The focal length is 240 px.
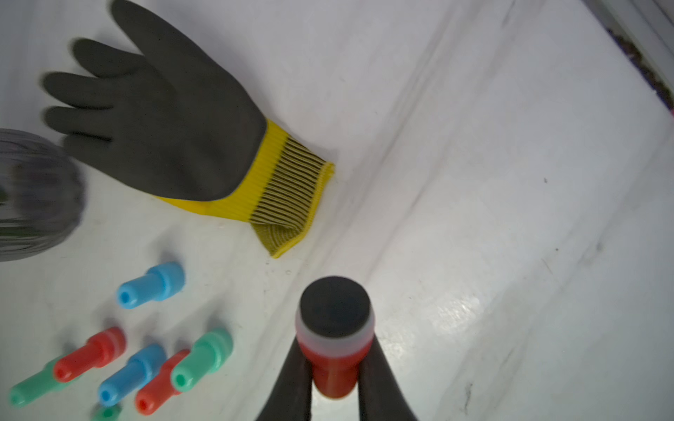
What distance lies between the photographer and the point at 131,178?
18.2 centimetres

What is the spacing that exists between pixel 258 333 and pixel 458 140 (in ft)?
0.643

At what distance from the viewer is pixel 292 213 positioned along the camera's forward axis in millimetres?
162

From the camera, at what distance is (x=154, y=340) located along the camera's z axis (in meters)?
0.206

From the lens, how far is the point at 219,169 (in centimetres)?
16.7

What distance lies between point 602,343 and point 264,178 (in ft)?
0.760

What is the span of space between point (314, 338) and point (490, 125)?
0.515 feet

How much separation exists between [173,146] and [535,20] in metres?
0.252

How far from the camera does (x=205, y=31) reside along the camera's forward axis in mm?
185

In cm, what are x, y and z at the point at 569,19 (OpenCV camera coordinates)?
(14.0, -10.3, 13.9)

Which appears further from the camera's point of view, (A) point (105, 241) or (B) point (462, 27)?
(A) point (105, 241)

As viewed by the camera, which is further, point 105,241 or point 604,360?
point 105,241

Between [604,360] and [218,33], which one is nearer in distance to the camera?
[604,360]

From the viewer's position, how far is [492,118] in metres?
0.149

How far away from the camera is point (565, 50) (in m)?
0.140

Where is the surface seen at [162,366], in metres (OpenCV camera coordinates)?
(-0.136, 0.120, 0.187)

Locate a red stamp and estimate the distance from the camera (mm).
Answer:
[334,374], 71 mm

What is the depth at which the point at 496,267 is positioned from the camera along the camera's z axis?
15.1cm
